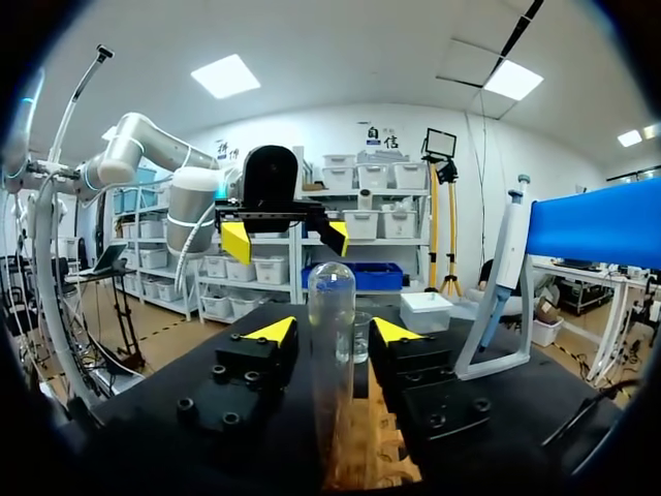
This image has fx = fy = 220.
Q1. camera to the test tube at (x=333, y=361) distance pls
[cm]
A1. about 10.0 cm

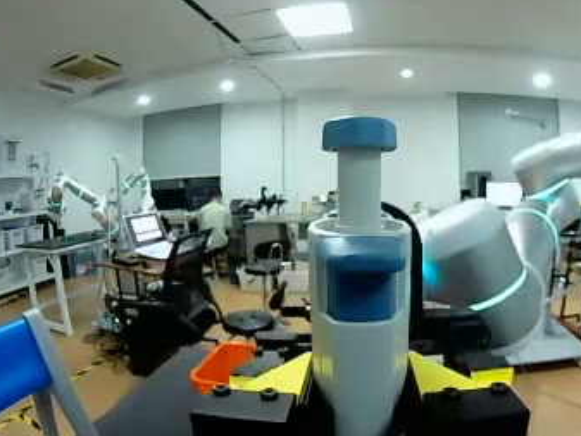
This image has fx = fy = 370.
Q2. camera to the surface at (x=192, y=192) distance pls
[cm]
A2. about 587.4 cm

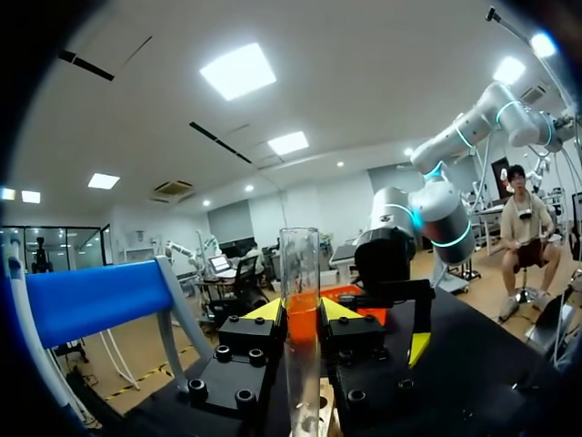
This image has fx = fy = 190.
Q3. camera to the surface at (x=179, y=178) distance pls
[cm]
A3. about 317.7 cm

